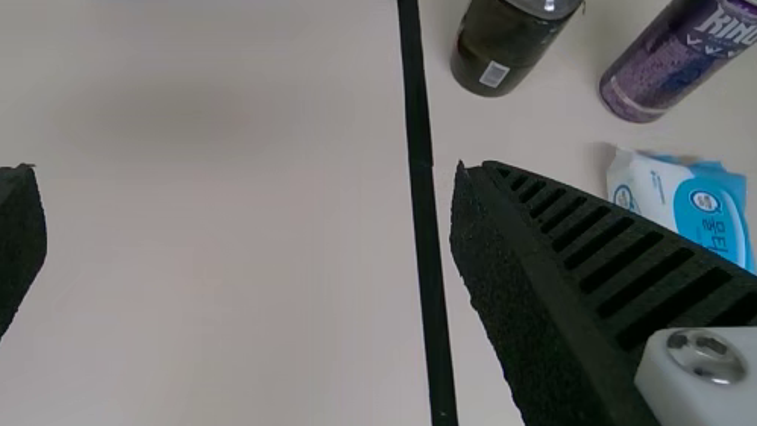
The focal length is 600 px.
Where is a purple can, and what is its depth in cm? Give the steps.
Location: (722, 12)
Opposite edges: (669, 5), (726, 62)
Size in the image = √((726 − 669)² + (62 − 5)²) = 81 px
Actual size ≈ 5.3 cm
Distance from the camera = focal length × actual size / size in the image = 600 × 5.3 / 81 = 39.3 cm
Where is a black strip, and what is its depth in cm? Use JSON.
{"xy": [413, 58], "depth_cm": 51.8}
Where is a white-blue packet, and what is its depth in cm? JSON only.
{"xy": [695, 199], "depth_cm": 40.5}
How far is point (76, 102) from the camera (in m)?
0.498
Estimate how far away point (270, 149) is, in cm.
48.0
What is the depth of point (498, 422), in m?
0.396
